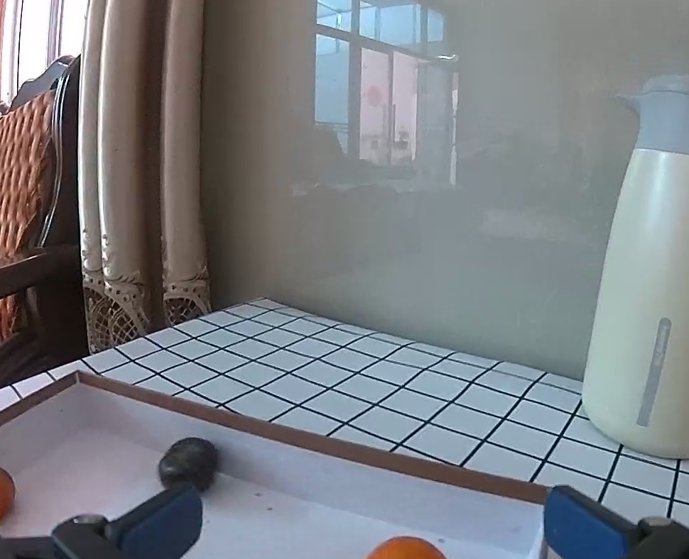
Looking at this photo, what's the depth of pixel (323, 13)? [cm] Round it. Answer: 59
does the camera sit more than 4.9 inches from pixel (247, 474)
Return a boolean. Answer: true
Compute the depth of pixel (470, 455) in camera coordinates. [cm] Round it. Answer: 34
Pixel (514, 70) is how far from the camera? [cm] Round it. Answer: 47
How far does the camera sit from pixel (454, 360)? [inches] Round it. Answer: 20
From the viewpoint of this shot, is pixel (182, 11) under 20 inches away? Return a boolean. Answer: false
